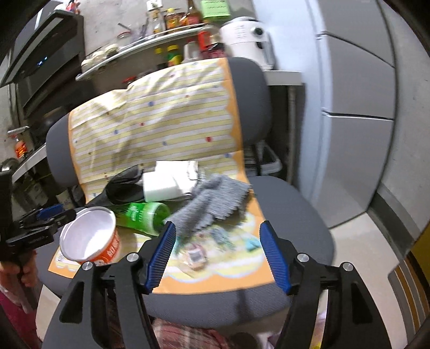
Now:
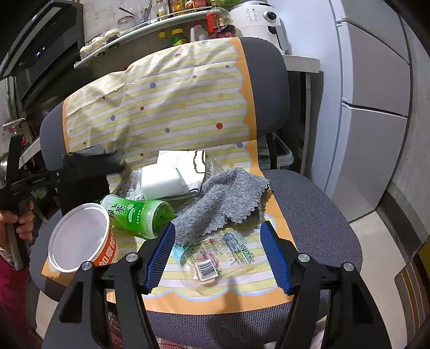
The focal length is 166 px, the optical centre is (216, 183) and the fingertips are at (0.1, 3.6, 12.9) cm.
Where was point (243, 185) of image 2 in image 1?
[226, 188]
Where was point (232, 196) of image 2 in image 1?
[217, 198]
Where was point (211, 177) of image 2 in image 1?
[202, 183]
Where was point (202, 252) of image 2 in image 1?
[193, 243]
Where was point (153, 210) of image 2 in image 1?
[153, 210]
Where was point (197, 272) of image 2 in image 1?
[188, 259]
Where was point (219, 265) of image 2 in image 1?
[206, 253]
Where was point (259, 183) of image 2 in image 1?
[240, 187]
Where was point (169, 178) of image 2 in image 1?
[167, 184]
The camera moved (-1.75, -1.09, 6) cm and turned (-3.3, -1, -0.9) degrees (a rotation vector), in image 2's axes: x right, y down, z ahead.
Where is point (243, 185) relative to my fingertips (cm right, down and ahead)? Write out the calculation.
Match in image 1: (226, 188)
Lens distortion: small
Without the rotation = (226, 188) rotated by (3.3, 1, 0.9) degrees = (229, 179)
Disparity in x = 229 - 243 = -14 px
Pixels from centre = 229 - 216 = 13 px
Depth = (focal length * move right - pixels from centre * move ahead) / disparity = (166 * (-1.75) - 13 * 6) / (-14) = (-290.5 - 78) / (-14) = -368.5 / (-14) = 26.3 cm
Right of the camera = (x - centre x) * depth / focal length = (243 - 216) * 26.3 / 166 = 4.3 cm
Down from the camera = (y - centre y) * depth / focal length = (185 - 183) * 26.3 / 166 = 0.3 cm
Offset = (right, down, depth) - fingertips = (4.3, 0.3, 26.3) - (0.1, 3.6, 12.9) = (4.2, -3.3, 13.4) cm
Between the fingers? no
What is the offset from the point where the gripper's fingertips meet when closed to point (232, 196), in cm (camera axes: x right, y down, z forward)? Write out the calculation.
Match in image 1: (217, 198)
Lens distortion: small
Without the rotation = (217, 198) rotated by (3.3, 1, 0.9) degrees = (220, 188)
Disparity in x = 220 - 232 = -12 px
Pixels from centre = 220 - 216 = 4 px
Depth = (focal length * move right - pixels from centre * move ahead) / disparity = (166 * (-1.75) - 4 * 6) / (-12) = (-290.5 - 24) / (-12) = -314.5 / (-12) = 26.2 cm
Right of the camera: about 2.5 cm
Down from the camera: about 2.2 cm
Offset = (right, down, depth) - fingertips = (2.5, 2.2, 26.2) - (0.1, 3.6, 12.9) = (2.4, -1.4, 13.3) cm
Between the fingers? no
